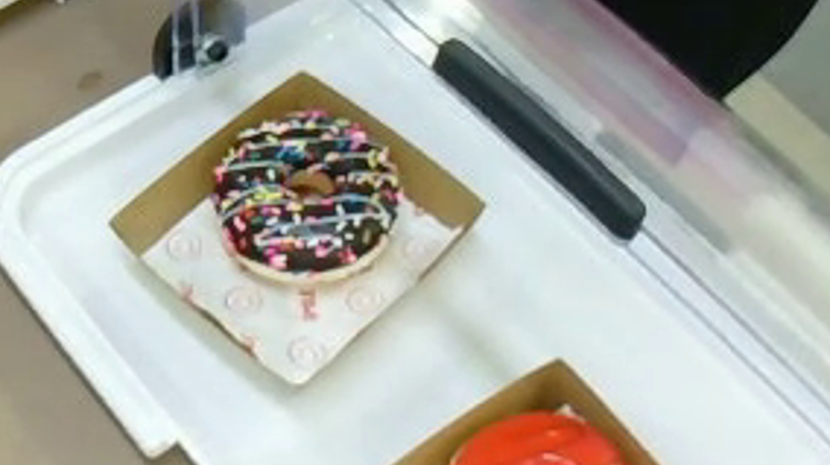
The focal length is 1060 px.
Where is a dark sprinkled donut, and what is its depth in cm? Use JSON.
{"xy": [308, 188], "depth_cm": 52.0}
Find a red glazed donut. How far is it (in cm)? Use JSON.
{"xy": [547, 457], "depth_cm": 45.1}
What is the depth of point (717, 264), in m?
0.33
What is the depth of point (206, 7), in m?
0.54
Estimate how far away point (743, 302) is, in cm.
32.4
